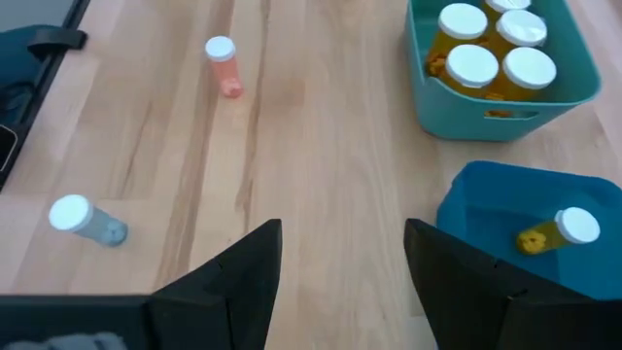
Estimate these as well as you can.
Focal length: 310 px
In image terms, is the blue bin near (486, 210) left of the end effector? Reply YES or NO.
NO

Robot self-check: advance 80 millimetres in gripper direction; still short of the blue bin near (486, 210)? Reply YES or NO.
YES

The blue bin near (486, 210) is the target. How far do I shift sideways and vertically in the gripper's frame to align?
right 152 millimetres and down 77 millimetres

